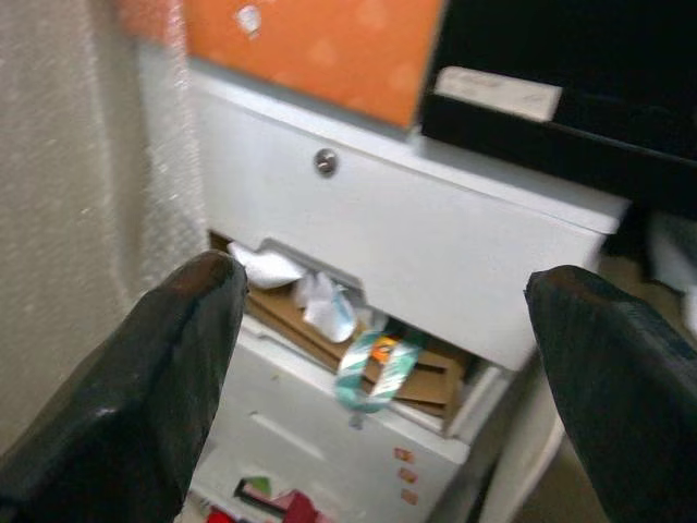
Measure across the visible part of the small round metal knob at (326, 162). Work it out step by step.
Actual size ≈ 2.3 cm
Edge pixels: (317, 153), (336, 172)
Size in the image = √((336 - 317)² + (172 - 153)²) = 27 px
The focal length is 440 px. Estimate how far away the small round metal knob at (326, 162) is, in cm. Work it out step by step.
Distance from the camera = focal length × actual size / size in the image = 440 × 2.3 / 27 = 37.5 cm
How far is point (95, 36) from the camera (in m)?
0.320
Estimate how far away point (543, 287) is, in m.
0.095
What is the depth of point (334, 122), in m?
0.355
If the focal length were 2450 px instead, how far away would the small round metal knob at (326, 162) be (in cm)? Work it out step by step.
Distance from the camera = focal length × actual size / size in the image = 2450 × 2.3 / 27 = 208.7 cm
